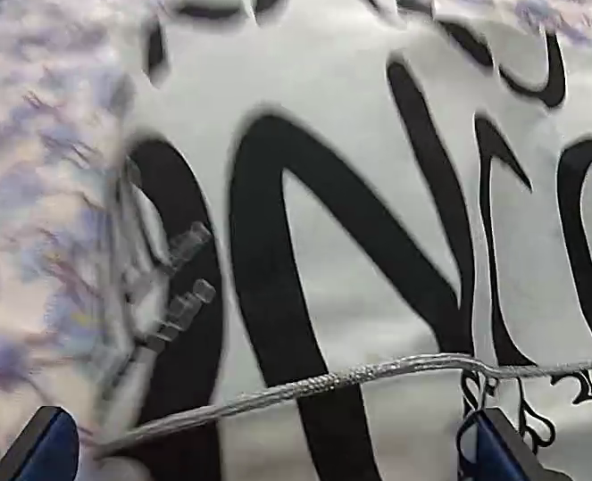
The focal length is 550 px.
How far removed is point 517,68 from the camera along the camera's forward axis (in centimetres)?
20.2

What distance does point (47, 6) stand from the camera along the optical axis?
61.8 cm

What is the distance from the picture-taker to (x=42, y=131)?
0.434 metres

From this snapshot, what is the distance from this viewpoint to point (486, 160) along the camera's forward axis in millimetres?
173

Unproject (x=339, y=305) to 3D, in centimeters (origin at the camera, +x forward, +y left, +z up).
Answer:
(13.1, -1.1, -1.6)

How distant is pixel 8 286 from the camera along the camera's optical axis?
33.0 centimetres

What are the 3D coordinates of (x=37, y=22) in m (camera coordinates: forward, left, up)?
(0.591, 0.314, 0.275)

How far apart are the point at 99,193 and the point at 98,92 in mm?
138

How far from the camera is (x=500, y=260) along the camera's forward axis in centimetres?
16.2

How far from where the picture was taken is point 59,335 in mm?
305

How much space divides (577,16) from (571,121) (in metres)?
0.450

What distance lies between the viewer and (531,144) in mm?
188

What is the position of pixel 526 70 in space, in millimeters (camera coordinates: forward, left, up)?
(203, -94, 69)

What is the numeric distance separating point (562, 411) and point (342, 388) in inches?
2.99

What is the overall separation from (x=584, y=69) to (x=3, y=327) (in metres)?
0.355

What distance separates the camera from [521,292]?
16.2 cm
